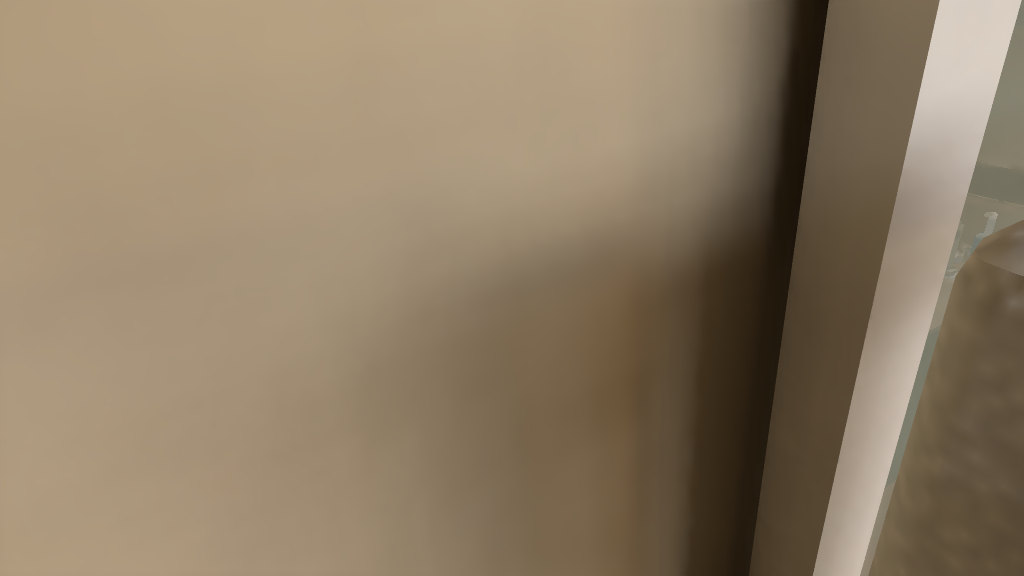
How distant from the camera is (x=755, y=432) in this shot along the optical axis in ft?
1.157

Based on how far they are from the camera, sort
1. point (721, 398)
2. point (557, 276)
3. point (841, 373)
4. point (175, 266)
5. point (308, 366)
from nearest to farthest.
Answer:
point (175, 266)
point (308, 366)
point (557, 276)
point (841, 373)
point (721, 398)

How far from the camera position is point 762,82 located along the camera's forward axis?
0.807 feet

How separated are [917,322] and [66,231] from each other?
32.6cm

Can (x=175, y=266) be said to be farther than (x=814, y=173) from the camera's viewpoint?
No

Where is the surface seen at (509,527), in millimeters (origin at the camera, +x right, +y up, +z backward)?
(-1, -117, -280)

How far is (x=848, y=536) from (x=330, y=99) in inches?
13.77

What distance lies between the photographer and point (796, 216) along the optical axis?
0.291 m

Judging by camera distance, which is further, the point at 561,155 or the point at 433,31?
the point at 561,155

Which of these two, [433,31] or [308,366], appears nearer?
[433,31]

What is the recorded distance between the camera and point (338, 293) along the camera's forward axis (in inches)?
7.64

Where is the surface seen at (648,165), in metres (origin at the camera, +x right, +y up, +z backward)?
(0.056, 0.050, -0.235)

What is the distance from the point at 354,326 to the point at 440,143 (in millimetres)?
70

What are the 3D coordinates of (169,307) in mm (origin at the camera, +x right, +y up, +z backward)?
(-102, -6, -171)

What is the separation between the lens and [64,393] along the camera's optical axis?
0.167 meters

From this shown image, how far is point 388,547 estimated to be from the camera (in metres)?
0.249

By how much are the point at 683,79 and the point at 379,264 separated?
0.138 meters

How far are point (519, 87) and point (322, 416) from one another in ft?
0.445

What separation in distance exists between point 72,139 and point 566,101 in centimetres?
14.7

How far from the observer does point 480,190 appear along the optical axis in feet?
0.669

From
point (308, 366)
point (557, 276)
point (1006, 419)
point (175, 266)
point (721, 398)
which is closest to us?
point (1006, 419)

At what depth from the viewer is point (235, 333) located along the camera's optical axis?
0.183 metres

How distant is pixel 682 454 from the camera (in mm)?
325
